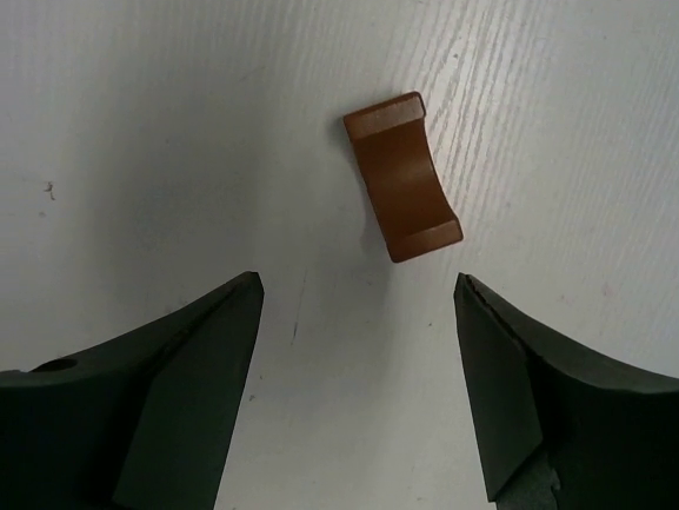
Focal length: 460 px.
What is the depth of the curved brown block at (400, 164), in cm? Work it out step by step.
Real size ≈ 5.7 cm
Edges: (380, 104), (430, 250)
Size in pixels = √((430 − 380)² + (250 − 104)²) = 154 px
Depth = focal length × real size / size in pixels = 460 × 5.7 / 154 = 17.0 cm
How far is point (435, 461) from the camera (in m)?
0.239
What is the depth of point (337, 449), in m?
0.233
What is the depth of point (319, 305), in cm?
21.3
